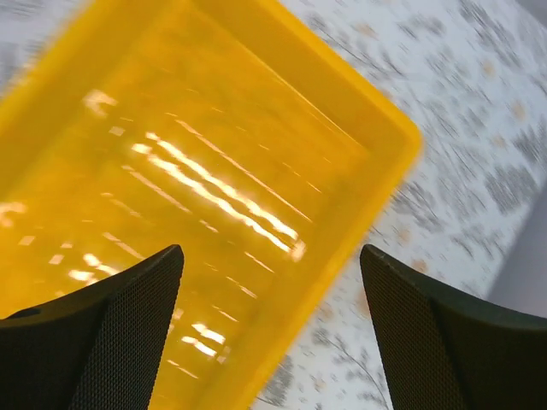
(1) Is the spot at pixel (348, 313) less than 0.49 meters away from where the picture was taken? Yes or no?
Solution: Yes
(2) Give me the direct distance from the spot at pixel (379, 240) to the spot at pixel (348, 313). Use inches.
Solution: Looks like 3.0 inches.
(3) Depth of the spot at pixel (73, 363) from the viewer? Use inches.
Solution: It's about 2.7 inches away.
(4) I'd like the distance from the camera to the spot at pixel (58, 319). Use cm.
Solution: That's 6.9 centimeters.
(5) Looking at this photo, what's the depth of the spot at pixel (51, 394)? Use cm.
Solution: I'd say 6.6 centimeters.
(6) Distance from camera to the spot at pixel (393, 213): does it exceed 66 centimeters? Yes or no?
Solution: No
